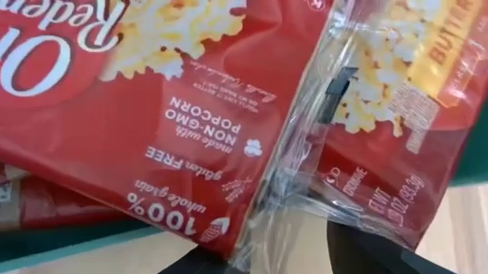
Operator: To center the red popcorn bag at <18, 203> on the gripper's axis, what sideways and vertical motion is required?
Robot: left by 0.079 m, up by 0.018 m
